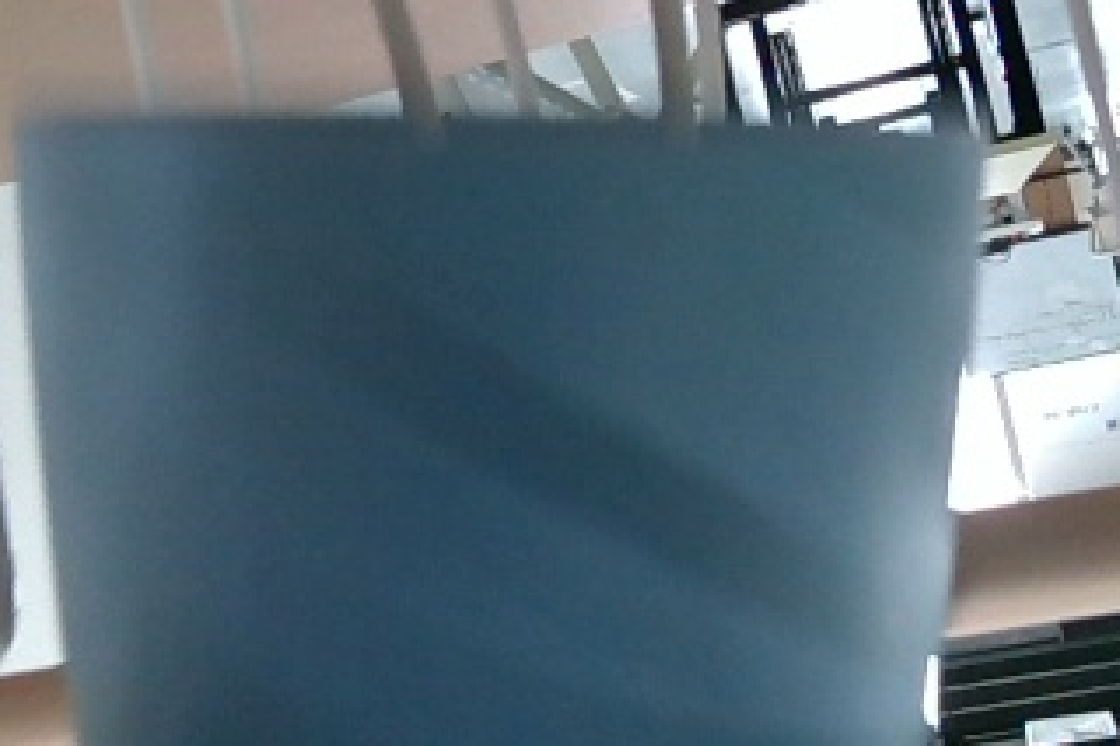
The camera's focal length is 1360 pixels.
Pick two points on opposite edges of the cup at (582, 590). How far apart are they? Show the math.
Actual span ≈ 6.9 cm
Edges: (61, 590), (943, 590)
Span in pixels = 943 - 61 = 882 px
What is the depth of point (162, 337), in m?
0.095
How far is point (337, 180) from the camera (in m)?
0.089
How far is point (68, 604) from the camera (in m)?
0.106
